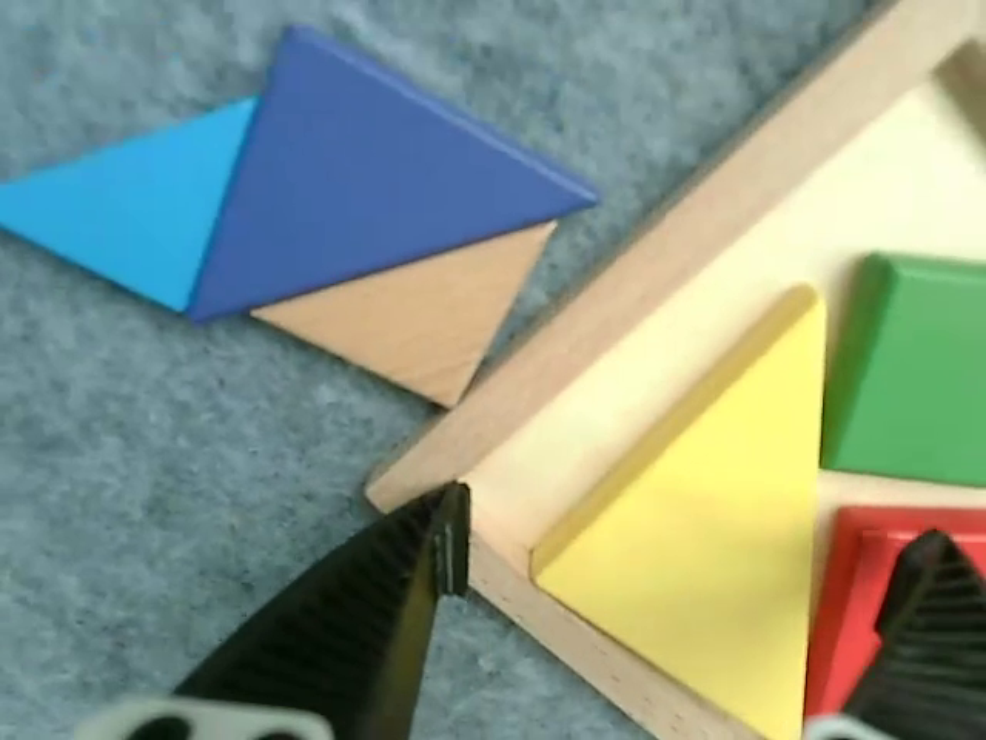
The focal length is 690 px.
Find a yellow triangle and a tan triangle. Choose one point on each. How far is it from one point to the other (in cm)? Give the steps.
Yellow triangle: at (694, 555), depth ≈ 12.0 cm
Tan triangle: at (424, 310), depth ≈ 10.5 cm
Gap across the image ≈ 6.1 cm
Depth gap = 12.0 - 10.5 = 1.5 cm
Total distance = sqrt(gap across the image^2 + depth gap^2) = sqrt(6.1^2 + 1.5^2) = 6.3 cm
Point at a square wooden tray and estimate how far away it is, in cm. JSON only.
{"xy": [649, 293], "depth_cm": 10.3}
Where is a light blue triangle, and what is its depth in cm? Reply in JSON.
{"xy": [125, 201], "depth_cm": 9.9}
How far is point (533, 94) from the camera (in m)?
0.101
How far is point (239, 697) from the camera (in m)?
0.077
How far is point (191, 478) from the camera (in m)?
0.127
